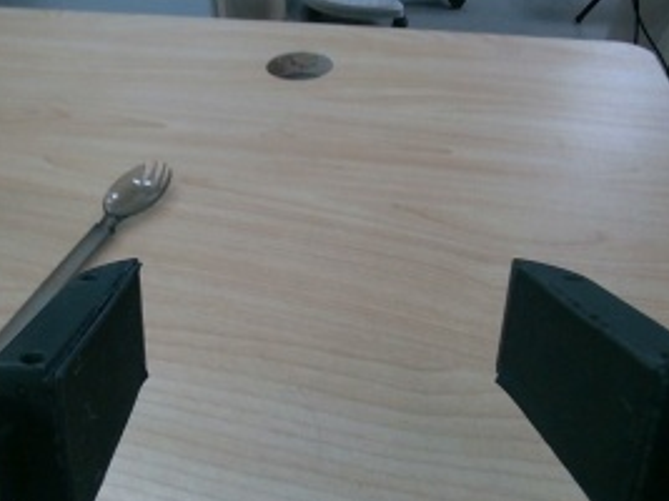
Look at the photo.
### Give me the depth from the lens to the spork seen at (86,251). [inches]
9.6 inches

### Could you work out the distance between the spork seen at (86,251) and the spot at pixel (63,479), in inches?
7.9 inches

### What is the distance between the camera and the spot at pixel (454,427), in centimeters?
19.3 centimeters

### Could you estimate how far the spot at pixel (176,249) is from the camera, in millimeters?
256 millimeters

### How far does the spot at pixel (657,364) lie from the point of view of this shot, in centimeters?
6.9 centimeters

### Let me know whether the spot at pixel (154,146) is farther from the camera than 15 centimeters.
yes

